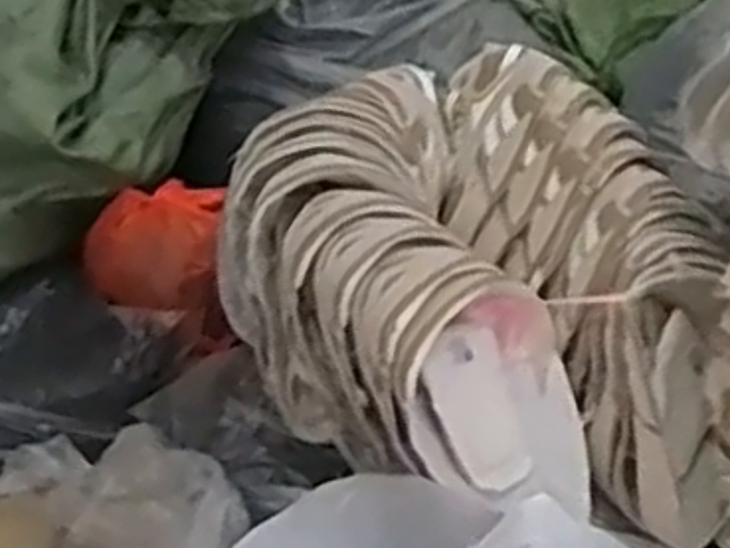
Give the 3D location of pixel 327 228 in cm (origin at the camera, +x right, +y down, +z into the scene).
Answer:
(-3.2, -3.7, 97.3)

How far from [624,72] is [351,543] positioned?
912mm

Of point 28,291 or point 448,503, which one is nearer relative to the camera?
point 448,503

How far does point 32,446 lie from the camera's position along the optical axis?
1135mm

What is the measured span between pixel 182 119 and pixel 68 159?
6.11 inches

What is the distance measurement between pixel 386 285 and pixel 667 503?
0.874 ft

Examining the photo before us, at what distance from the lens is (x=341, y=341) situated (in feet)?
3.04

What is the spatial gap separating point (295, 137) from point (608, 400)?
0.35m

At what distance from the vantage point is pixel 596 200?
3.504 ft

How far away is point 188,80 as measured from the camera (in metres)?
1.31

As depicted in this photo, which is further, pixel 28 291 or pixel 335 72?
pixel 335 72

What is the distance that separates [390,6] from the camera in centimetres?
149.0

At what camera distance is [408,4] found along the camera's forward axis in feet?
4.90

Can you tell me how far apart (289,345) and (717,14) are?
751 millimetres

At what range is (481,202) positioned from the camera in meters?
1.09

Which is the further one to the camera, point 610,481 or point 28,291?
point 28,291

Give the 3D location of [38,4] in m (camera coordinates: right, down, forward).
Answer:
(-0.365, -0.301, 1.296)

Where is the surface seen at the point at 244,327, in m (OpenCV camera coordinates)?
(-0.106, 0.046, 1.021)

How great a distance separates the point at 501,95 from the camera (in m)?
1.15

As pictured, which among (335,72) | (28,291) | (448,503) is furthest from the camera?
(335,72)

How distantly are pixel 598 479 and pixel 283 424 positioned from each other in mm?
255

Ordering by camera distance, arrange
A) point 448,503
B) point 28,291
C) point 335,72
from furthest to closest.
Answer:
point 335,72 → point 28,291 → point 448,503

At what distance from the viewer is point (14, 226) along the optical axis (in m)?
1.26
